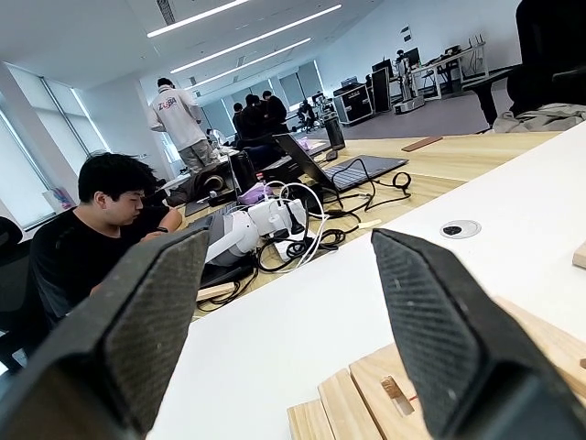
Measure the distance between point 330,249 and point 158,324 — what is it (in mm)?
493

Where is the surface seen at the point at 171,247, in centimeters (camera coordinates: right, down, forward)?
(-3.2, 0.5, 7.4)

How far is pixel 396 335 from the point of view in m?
0.084

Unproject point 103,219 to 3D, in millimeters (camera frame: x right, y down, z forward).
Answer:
(-630, -24, 939)

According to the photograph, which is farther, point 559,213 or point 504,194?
point 504,194

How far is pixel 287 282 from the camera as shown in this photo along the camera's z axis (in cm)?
51.2

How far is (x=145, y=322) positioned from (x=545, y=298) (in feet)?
1.254

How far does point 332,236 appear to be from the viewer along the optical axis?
60.0cm

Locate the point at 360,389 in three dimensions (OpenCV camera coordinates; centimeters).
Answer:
(6.4, 15.0, 25.8)

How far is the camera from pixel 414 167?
829mm

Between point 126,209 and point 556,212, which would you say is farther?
point 126,209

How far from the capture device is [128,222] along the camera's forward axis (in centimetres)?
98.0

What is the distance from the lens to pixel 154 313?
65 mm

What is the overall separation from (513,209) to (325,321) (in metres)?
0.357

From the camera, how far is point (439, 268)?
6.4 centimetres

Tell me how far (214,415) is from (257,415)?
0.188 feet

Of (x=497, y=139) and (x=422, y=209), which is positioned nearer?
(x=422, y=209)

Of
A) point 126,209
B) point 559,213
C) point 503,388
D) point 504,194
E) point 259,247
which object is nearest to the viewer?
point 503,388

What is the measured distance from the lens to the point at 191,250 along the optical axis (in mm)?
84

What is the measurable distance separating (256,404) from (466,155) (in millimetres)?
781

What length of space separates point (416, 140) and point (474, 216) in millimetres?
724

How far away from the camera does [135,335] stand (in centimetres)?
5.8

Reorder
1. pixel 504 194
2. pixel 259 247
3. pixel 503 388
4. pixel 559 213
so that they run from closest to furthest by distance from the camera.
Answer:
pixel 503 388
pixel 559 213
pixel 504 194
pixel 259 247
